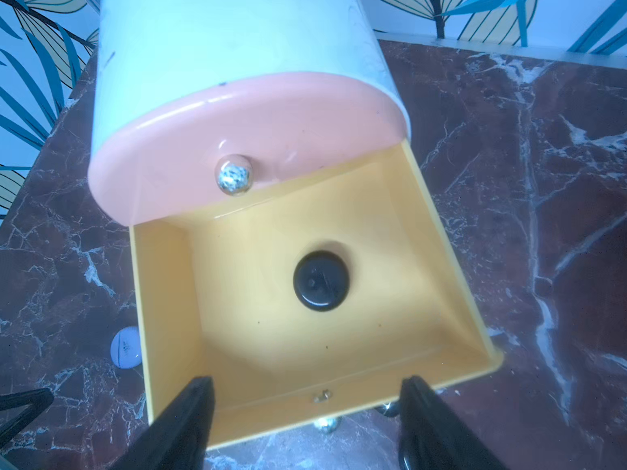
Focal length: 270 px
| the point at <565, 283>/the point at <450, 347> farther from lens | The point at <565, 283>. |
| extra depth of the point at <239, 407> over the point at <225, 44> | 104 mm. |
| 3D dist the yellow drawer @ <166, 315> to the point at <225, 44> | 184 mm. |
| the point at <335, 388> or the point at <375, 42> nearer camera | The point at <375, 42>. |
